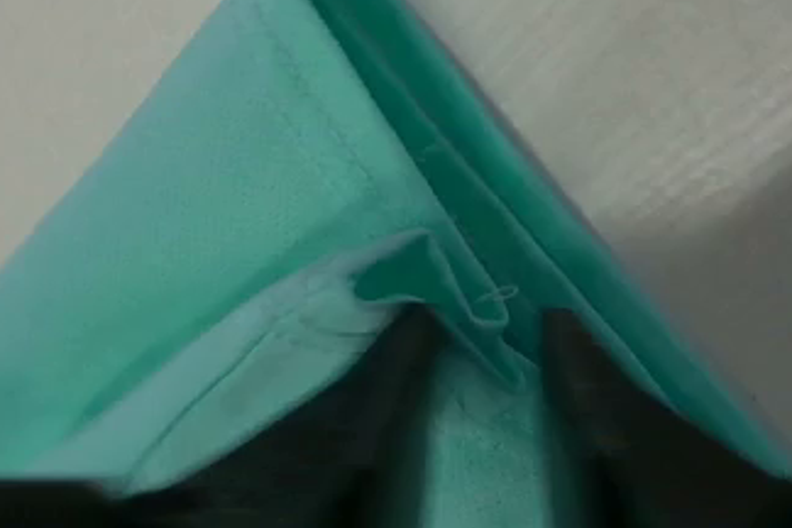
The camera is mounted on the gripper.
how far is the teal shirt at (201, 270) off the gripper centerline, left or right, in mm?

56 millimetres left, more or less.

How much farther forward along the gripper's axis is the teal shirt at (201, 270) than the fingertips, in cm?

I'd say 3.4 centimetres.

